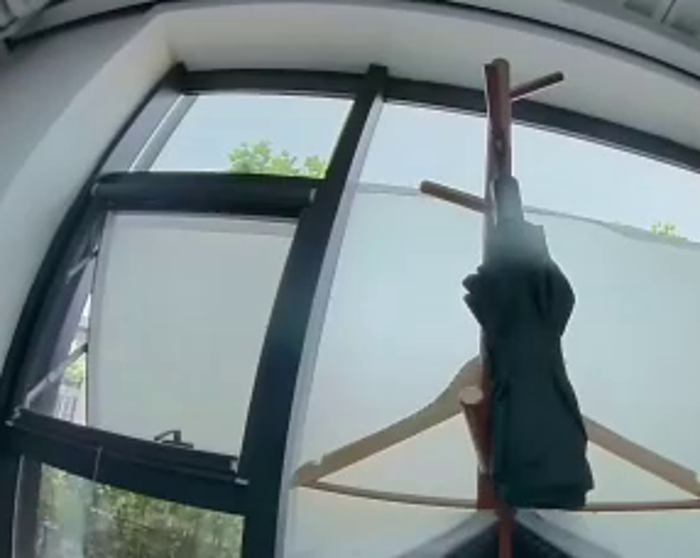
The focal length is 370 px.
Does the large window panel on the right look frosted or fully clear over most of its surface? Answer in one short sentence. Most of it looks frosted, with a clear strip along the top.
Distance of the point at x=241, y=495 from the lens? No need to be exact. approx. 78 cm
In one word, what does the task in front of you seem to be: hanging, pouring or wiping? Hanging
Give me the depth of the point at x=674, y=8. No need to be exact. approx. 97 cm
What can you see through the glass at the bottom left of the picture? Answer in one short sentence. Green foliage is visible through the glass there.
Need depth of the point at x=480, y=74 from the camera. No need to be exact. approx. 135 cm
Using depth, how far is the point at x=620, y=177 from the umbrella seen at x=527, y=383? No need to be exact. approx. 148 cm
